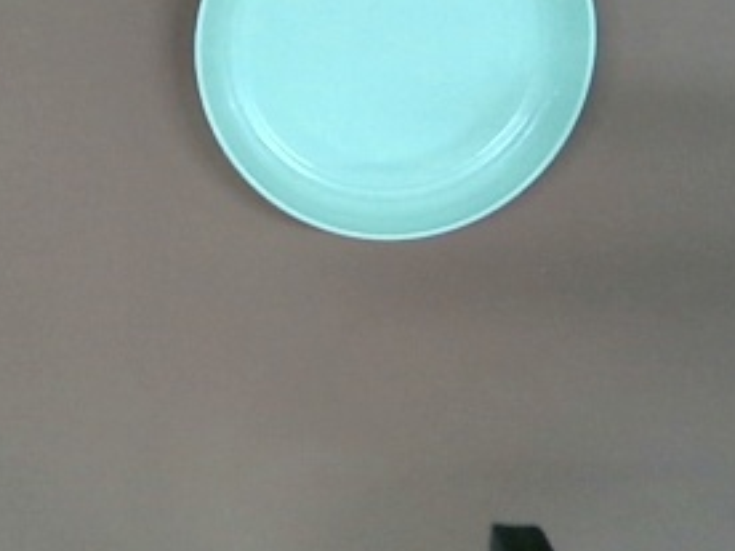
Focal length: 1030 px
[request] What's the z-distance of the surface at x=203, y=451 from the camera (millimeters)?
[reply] 618 millimeters.
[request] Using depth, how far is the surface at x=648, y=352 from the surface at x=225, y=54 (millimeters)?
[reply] 298 millimeters.
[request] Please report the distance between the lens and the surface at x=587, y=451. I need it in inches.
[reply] 25.2 inches.
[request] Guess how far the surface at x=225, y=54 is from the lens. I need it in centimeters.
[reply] 51.1 centimeters.
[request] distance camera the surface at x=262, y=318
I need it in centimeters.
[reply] 58.7 centimeters.
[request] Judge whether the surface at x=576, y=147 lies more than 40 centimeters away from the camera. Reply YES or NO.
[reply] YES.
